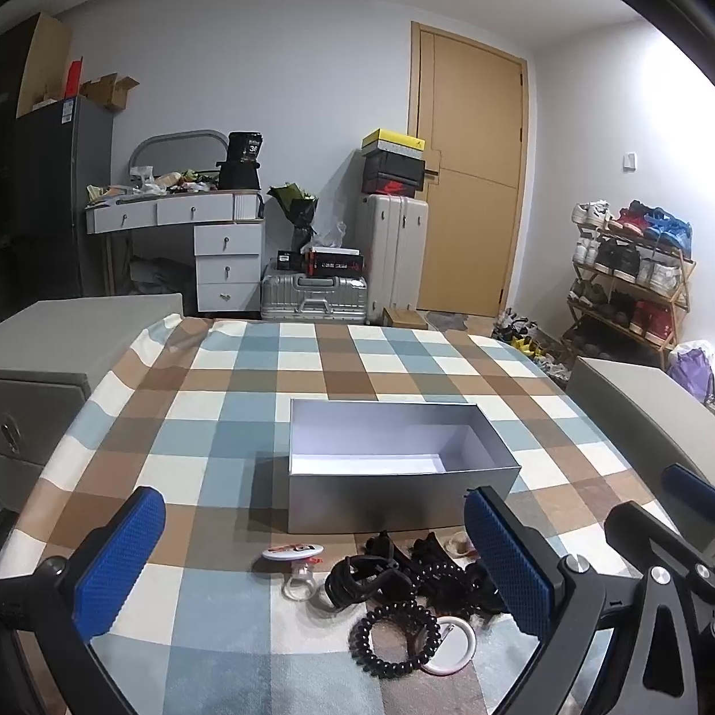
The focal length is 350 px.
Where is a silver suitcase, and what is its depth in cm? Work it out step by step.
Position in the image: (292, 295)
Edge pixels: (261, 291), (366, 296)
Size in the image = √((366 − 261)² + (296 − 291)²) = 105 px
Physical size ≈ 47.0 cm
Distance = focal length × physical size / size in the image = 350 × 47.0 / 105 = 156.7 cm
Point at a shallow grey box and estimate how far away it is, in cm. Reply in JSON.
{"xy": [406, 481], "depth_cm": 23.5}
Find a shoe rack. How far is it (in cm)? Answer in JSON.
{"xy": [582, 310], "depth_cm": 135.8}
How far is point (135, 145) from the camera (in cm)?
158.6
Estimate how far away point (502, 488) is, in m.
0.246
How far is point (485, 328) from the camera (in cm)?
215.2
